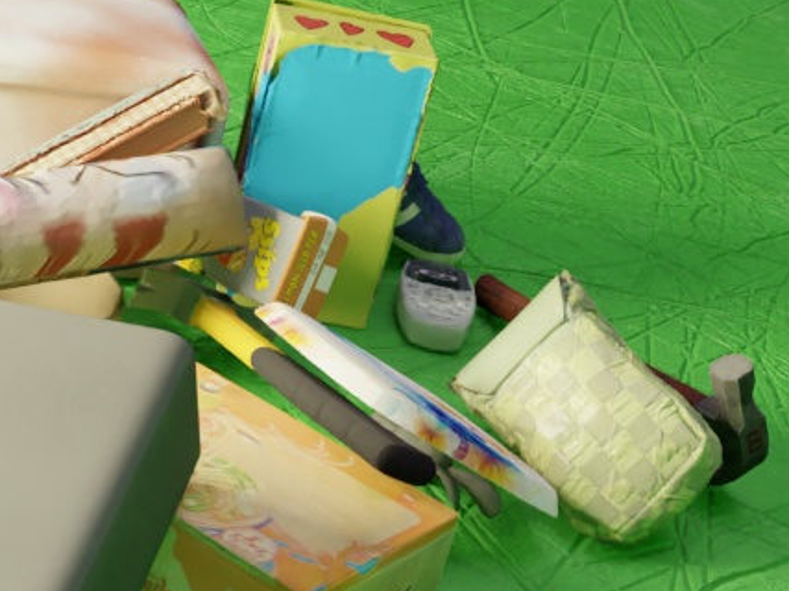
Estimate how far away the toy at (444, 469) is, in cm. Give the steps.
Endpoints: (371, 412), (501, 497)
Physical size ≈ 9.9 cm
Size in the image = √((501 − 371)² + (497 − 412)²) = 155 px
Focal length ≈ 1700 px
Depth = focal length × physical size / size in the image = 1700 × 9.9 / 155 = 108.6 cm
